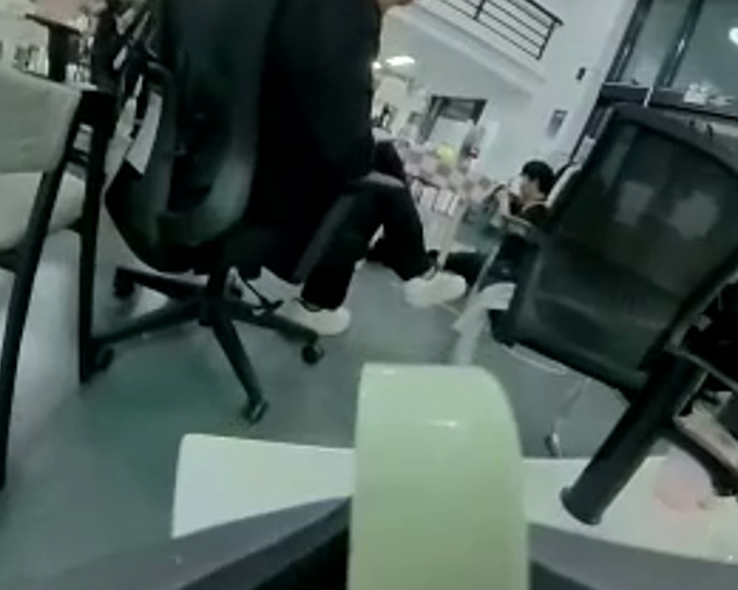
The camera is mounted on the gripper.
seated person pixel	327,103
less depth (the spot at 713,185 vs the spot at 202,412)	the spot at 713,185
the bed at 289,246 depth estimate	not in view
